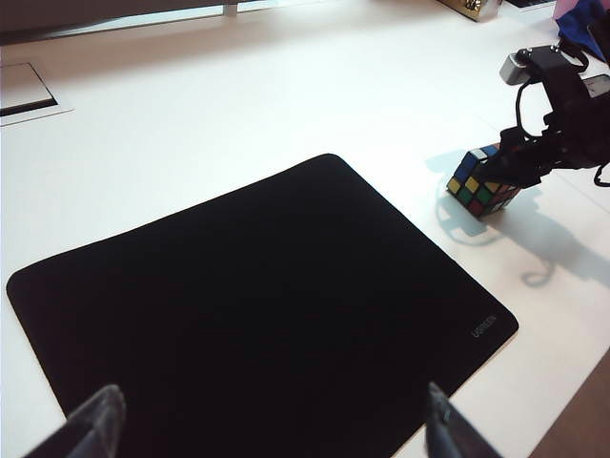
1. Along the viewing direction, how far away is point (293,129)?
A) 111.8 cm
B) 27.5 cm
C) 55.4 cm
C
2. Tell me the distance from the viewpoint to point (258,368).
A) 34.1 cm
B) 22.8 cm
A
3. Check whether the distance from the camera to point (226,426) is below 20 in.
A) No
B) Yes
B
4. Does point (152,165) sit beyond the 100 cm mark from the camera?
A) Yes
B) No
B
